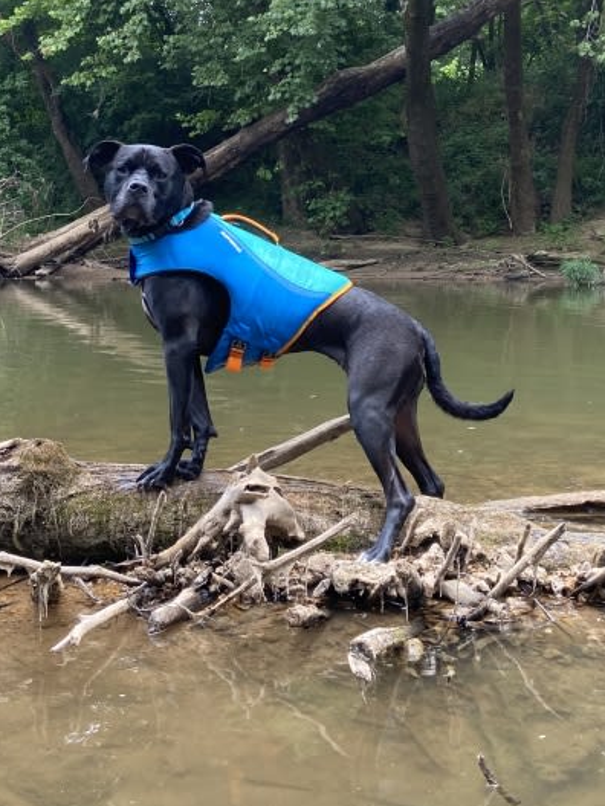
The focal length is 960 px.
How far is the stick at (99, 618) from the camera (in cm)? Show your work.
Opposite edges: (50, 651), (146, 588)
Actual span ≈ 40.8 cm
Span in the image = √((146 − 50)² + (651 − 588)²) = 115 px
Depth = focal length × actual span ÷ span in the image = 960 × 40.8 ÷ 115 = 340.6 cm
